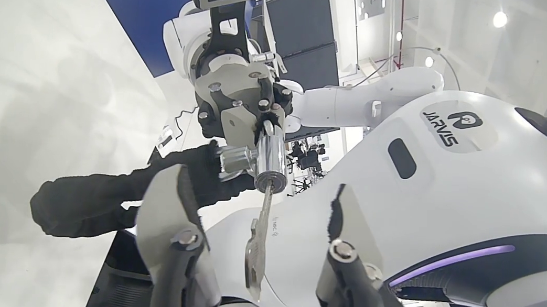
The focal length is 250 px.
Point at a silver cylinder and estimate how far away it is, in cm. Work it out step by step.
Location: (270, 162)
Edges: (257, 157), (285, 157)
Span in the image = 285 − 257 = 28 px
True span ≈ 1.6 cm
Depth = focal length × true span / span in the image = 250 × 1.6 / 28 = 14.3 cm
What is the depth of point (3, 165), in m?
0.24
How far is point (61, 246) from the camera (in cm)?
28.5
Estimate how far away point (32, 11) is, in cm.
30.0
